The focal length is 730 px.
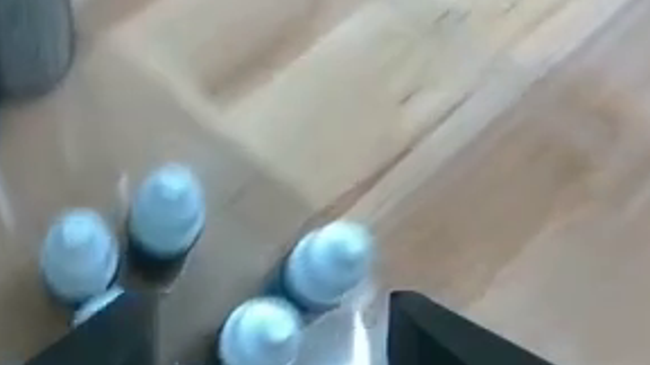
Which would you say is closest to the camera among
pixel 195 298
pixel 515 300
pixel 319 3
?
pixel 195 298

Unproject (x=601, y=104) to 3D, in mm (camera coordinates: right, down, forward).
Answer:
(91, -26, 259)

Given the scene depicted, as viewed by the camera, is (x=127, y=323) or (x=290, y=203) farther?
(x=290, y=203)

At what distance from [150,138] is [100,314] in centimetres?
12.9

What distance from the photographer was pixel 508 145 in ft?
0.803

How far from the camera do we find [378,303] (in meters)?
0.213

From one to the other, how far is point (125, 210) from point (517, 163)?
0.125 metres

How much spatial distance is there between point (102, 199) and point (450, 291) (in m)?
0.105

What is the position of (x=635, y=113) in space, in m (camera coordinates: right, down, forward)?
(0.102, -0.023, 0.262)

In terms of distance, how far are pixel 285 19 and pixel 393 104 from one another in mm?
45

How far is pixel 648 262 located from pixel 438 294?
0.071 meters

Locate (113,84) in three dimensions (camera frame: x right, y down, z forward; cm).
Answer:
(-6.4, -3.0, 21.6)

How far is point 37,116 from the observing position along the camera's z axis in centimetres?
20.6

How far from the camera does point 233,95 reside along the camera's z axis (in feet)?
0.740

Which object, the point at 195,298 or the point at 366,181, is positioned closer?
the point at 195,298

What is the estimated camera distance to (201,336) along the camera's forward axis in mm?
196

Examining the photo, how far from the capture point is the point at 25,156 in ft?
0.657

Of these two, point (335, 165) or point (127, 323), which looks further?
point (335, 165)

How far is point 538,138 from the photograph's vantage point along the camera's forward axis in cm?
24.8

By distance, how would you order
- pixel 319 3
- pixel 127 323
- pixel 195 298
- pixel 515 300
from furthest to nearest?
1. pixel 319 3
2. pixel 515 300
3. pixel 195 298
4. pixel 127 323

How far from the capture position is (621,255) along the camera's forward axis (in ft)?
0.787

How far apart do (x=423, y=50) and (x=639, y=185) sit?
0.269ft

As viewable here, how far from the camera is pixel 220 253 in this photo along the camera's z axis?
20.6 centimetres
